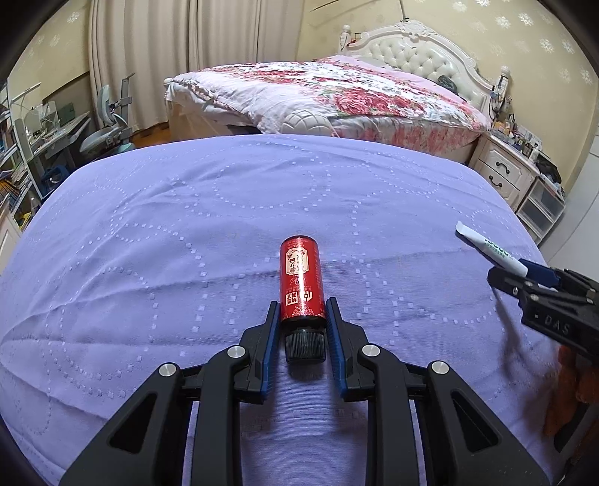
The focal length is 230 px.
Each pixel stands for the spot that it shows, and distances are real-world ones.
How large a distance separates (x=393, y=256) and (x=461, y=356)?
3.55 inches

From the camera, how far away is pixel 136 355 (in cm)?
9.8

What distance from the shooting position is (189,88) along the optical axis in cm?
74.2

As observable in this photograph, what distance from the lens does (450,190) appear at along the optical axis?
240 mm

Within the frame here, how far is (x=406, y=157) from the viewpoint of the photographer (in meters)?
0.283

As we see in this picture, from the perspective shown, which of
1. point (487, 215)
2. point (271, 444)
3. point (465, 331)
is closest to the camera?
point (271, 444)

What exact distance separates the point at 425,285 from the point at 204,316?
0.490ft

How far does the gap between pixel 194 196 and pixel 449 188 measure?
0.293 m

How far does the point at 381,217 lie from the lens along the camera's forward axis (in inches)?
7.53

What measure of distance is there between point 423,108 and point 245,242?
2.883 ft

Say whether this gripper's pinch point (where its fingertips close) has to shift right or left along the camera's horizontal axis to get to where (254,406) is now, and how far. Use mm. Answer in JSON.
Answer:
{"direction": "left", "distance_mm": 24}

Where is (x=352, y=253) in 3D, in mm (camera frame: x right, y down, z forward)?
(35, 2, 161)

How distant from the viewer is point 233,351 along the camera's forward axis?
74mm

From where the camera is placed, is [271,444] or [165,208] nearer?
[271,444]

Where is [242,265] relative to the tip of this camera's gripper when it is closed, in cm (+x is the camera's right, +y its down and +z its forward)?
(-3.9, -2.5, 1.7)

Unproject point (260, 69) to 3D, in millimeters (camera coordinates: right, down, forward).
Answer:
(-213, -905, 865)

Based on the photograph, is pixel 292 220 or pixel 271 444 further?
pixel 292 220

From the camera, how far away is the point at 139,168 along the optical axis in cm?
23.1

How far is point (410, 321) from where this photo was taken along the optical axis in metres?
0.129

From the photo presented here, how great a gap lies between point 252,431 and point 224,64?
9.457ft

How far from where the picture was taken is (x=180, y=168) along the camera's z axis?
8.87 inches

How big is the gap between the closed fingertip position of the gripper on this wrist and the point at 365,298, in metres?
0.041

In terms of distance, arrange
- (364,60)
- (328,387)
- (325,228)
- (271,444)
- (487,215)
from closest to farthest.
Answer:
(271,444) → (328,387) → (325,228) → (487,215) → (364,60)

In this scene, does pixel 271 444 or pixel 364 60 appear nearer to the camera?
pixel 271 444

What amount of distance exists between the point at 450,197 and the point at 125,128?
87.27 inches

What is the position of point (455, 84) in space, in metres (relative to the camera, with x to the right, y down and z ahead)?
(1.317, -1.439, 1.239)

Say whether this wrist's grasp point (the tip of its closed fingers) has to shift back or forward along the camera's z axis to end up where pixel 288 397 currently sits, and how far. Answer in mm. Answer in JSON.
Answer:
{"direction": "back", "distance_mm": 33}
